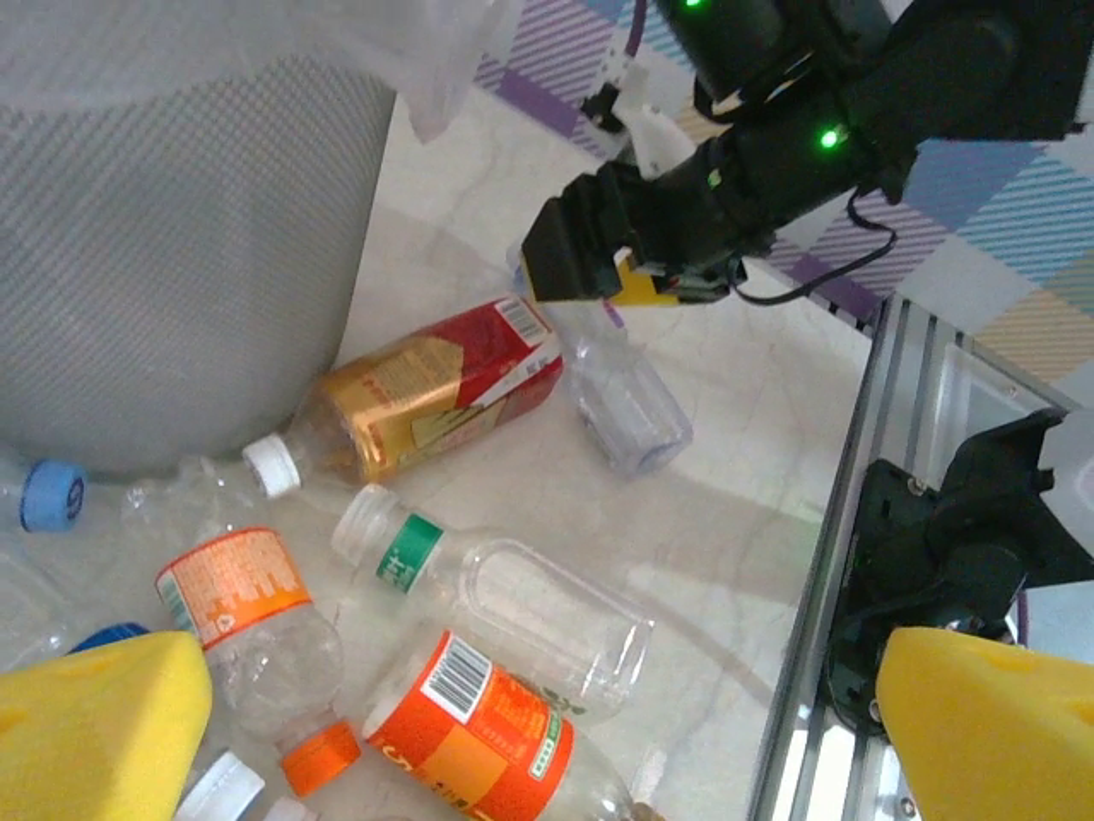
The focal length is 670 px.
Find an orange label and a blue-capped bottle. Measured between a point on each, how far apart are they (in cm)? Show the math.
Orange label: at (236, 580), depth ≈ 28.5 cm
Blue-capped bottle: at (40, 491), depth ≈ 29.1 cm
Gap across the image ≈ 9.7 cm
Depth gap = 29.1 − 28.5 = 0.6 cm
Distance = √(gap across the image² + depth gap²) = √(9.7² + 0.6²) = 9.7 cm
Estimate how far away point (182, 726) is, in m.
0.087
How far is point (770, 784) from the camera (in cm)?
36.6
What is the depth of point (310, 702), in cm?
28.7
